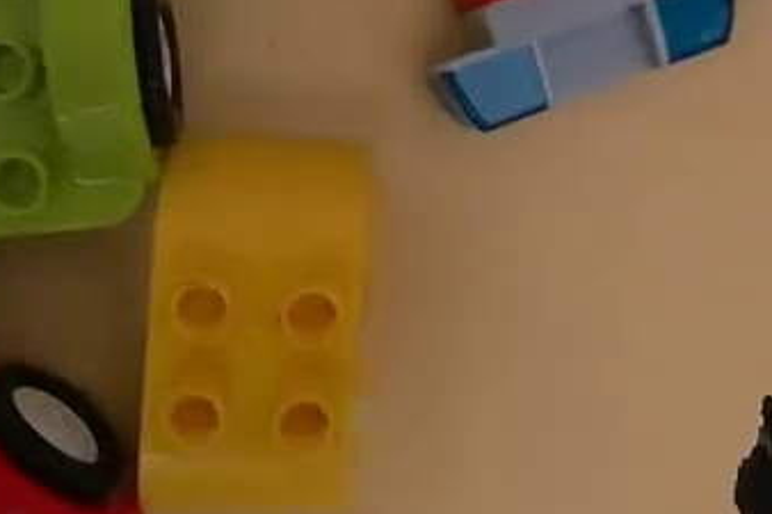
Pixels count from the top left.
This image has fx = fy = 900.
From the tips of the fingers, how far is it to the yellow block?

Estimated at 1.6 in.

